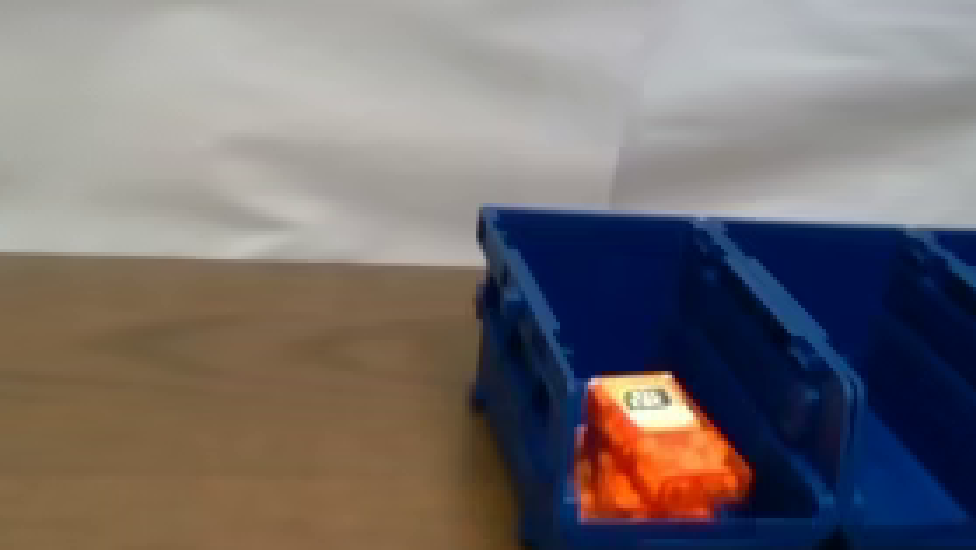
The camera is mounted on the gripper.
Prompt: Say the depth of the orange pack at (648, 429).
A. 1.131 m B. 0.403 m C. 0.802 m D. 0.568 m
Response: B

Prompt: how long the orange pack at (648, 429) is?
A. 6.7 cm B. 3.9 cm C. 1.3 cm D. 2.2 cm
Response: A

